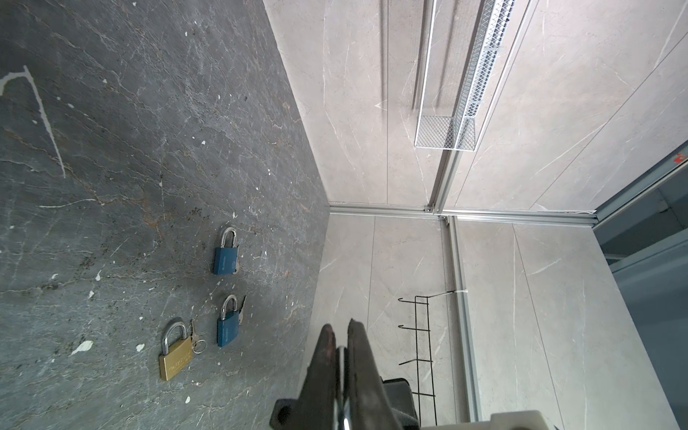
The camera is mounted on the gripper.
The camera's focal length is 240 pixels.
How much extra depth does the spot at 129,362 have over the spot at 61,387 in inches? Use a full sentence. -> The distance from the camera to the spot at 129,362 exceeds that to the spot at 61,387 by 2in.
depth of the spot at 449,126
Use inches. Use a full sentence. -> Looking through the camera, the spot at 449,126 is about 23in away.
How far does the camera sit from the spot at 572,333 in inches? Use a full sentence. -> The estimated depth of the spot at 572,333 from the camera is 28in.
